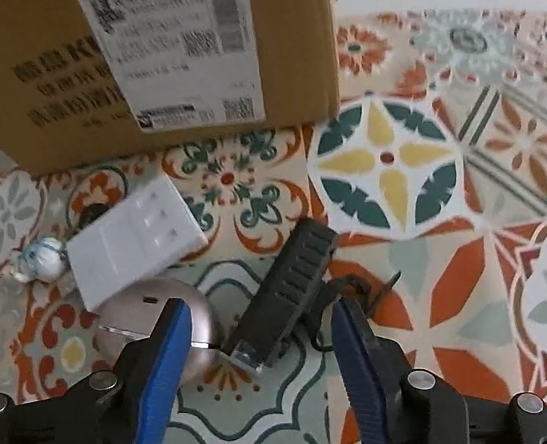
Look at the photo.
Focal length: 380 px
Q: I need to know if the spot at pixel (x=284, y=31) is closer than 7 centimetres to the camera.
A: Nope
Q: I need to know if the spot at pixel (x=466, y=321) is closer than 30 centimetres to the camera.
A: Yep
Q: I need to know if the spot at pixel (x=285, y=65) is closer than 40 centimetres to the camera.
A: Yep
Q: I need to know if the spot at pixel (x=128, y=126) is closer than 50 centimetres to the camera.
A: Yep
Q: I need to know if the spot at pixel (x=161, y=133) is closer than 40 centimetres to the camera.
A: Yep
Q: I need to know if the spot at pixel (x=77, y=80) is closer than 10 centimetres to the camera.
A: Nope
